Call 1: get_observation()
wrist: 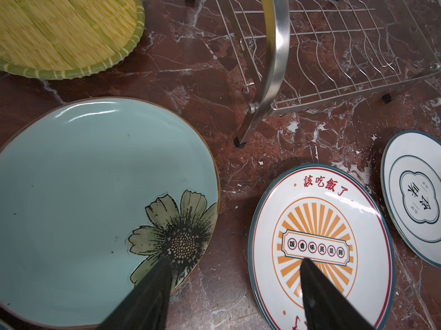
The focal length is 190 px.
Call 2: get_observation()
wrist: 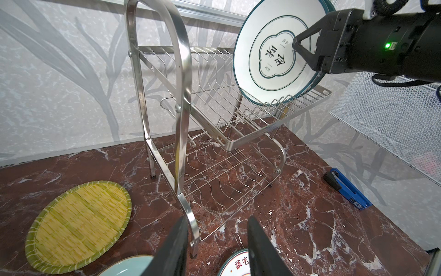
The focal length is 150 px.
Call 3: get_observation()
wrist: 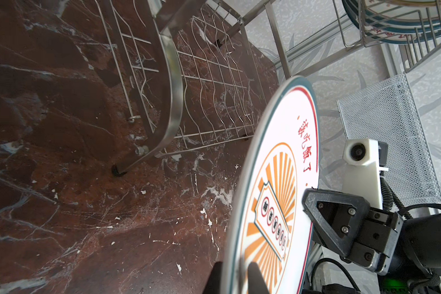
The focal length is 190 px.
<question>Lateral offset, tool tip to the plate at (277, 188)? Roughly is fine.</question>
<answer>Right by 3 cm.</answer>
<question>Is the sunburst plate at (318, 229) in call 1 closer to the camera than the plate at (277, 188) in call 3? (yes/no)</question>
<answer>No.</answer>
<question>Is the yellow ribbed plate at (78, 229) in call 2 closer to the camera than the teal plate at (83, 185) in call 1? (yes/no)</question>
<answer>No.</answer>
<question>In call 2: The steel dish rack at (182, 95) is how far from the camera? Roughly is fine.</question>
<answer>17 cm.</answer>
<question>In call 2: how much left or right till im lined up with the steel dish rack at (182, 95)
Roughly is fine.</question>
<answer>Left by 4 cm.</answer>
